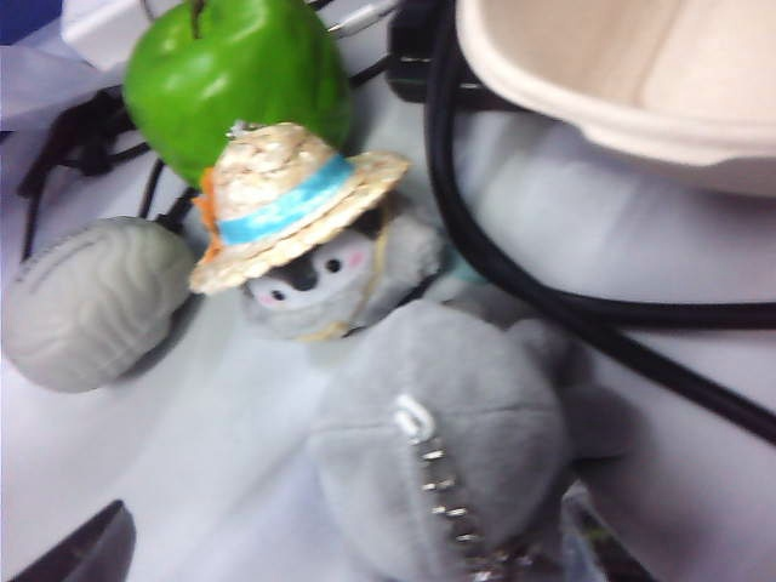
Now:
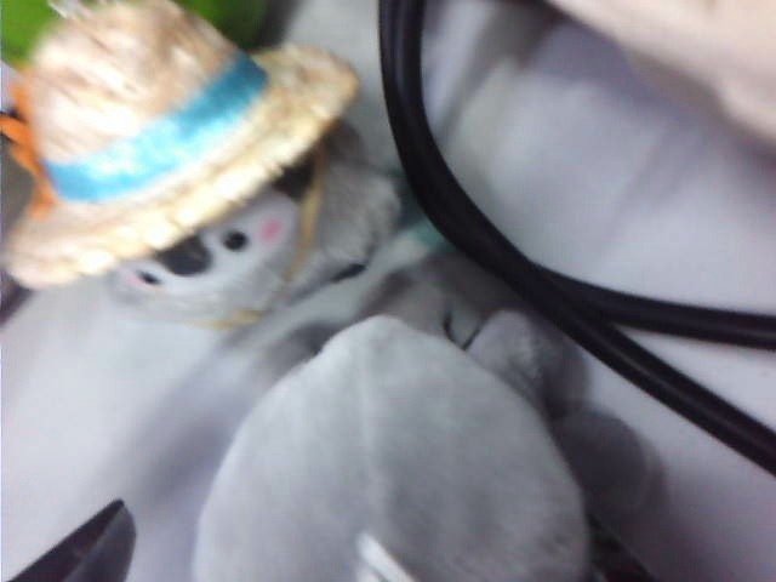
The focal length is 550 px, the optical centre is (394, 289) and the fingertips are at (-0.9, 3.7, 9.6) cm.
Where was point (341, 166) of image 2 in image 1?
[400, 219]
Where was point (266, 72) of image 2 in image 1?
[351, 163]
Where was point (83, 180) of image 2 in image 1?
[244, 229]
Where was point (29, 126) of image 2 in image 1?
[212, 201]
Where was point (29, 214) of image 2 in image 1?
[201, 263]
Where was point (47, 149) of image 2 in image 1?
[224, 214]
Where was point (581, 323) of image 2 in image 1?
[579, 321]
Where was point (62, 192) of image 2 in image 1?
[230, 240]
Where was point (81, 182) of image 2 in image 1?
[243, 231]
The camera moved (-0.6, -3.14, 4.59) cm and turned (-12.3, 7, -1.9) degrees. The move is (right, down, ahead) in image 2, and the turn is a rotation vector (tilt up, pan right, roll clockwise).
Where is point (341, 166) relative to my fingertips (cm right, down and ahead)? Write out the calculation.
Same point in image 1: (400, 219)
Lens distortion: small
Corrected for the turn = (400, 219) rotated by (12.3, -7, 1.9) degrees = (335, 92)
Shift in y = 92 − 166 = -74 px
Pixels from centre = 92 − 289 = -197 px
Depth = (focal length × move down − pixels from centre × move ahead) / shift = (550 × (-3.14) − (-197) × 4.59) / (-74) = (-1727 − (-904.23)) / (-74) = -822.77 / (-74) = 11.1 cm
Right of the camera = (x − centre x) × depth / focal length = (341 − 394) × 11.1 / 550 = -1.1 cm
Down from the camera = (y − centre y) × depth / focal length = (166 − 289) × 11.1 / 550 = -2.5 cm
From the fingertips = (right, down, depth) − fingertips = (-1.1, -2.5, 11.1) − (-0.9, 3.7, 9.6) = (-0.2, -6.2, 1.5) cm
Would closing now pinch that exact spot? no
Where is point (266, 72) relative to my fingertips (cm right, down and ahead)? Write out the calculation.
Same point in image 1: (351, 163)
Lens distortion: small
Corrected for the turn = (351, 163) rotated by (12.3, -7, 1.9) degrees = (283, 24)
Shift in y = 24 − 72 = -48 px
Pixels from centre = 24 − 289 = -265 px
Depth = (focal length × move down − pixels from centre × move ahead) / shift = (550 × (-3.14) − (-265) × 4.59) / (-48) = (-1727 − (-1216.35)) / (-48) = -510.65 / (-48) = 10.6 cm
Right of the camera = (x − centre x) × depth / focal length = (266 − 394) × 10.6 / 550 = -2.5 cm
Down from the camera = (y − centre y) × depth / focal length = (72 − 289) × 10.6 / 550 = -4.2 cm
From the fingertips = (right, down, depth) − fingertips = (-2.5, -4.2, 10.6) − (-0.9, 3.7, 9.6) = (-1.6, -7.9, 1.0) cm
Would closing now pinch that exact spot? no
